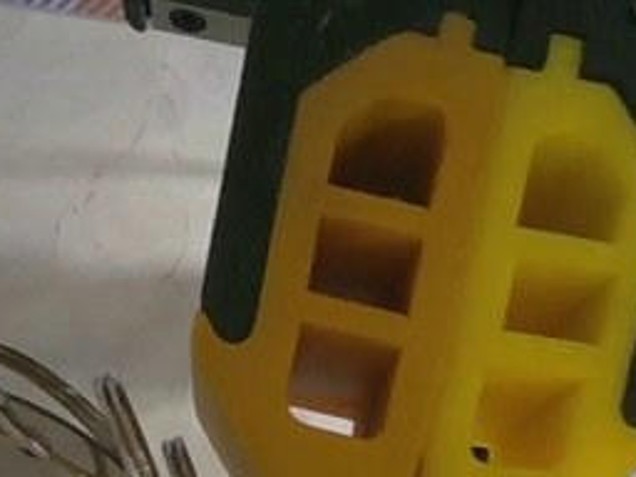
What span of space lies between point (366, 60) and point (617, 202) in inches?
1.15

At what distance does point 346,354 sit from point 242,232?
0.016 metres

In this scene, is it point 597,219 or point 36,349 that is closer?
point 597,219

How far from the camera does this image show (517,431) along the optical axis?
4.09 inches

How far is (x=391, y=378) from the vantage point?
0.321 ft

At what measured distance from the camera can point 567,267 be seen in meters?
0.098

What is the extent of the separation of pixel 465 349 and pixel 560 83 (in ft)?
0.092

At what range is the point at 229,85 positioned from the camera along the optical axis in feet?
2.120

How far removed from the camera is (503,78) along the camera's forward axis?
0.324 ft

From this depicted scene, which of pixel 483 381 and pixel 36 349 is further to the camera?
pixel 36 349

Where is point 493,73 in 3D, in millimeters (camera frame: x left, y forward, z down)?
(-17, 99, -16)

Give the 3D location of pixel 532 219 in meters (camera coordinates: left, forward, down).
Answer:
(-0.023, 0.107, -0.002)

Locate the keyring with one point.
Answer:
(142, 463)

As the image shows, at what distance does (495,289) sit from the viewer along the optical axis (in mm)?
97

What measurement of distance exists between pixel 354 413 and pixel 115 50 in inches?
23.17

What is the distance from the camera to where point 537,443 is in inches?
4.00

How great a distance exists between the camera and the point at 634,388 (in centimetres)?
9.9

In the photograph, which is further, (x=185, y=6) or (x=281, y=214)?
(x=185, y=6)
